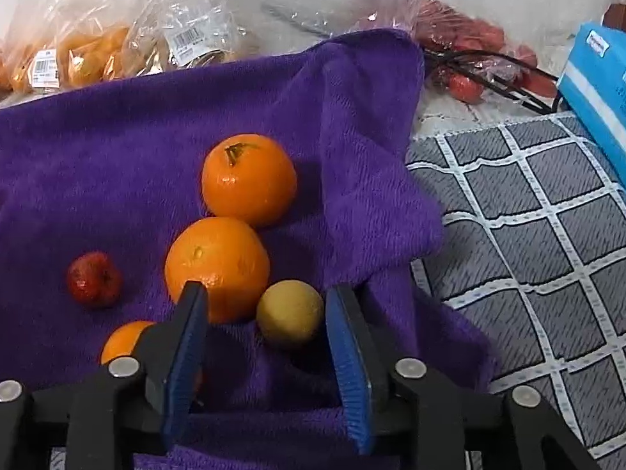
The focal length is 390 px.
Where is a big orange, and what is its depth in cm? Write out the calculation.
Pixel: (217, 267)
Opposite edges: (172, 242), (264, 291)
Size in pixels = sqrt((264 - 172)^2 + (291 - 242)^2) = 104 px
True size ≈ 3.9 cm
Distance = focal length * true size / size in pixels = 390 * 3.9 / 104 = 14.6 cm
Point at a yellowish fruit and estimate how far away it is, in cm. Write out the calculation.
Pixel: (289, 312)
Opposite edges: (278, 347), (300, 281)
Size in pixels = sqrt((300 - 278)^2 + (347 - 281)^2) = 70 px
True size ≈ 2.4 cm
Distance = focal length * true size / size in pixels = 390 * 2.4 / 70 = 13.4 cm
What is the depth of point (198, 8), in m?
0.268
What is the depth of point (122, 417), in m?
0.063
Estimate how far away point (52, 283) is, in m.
0.173
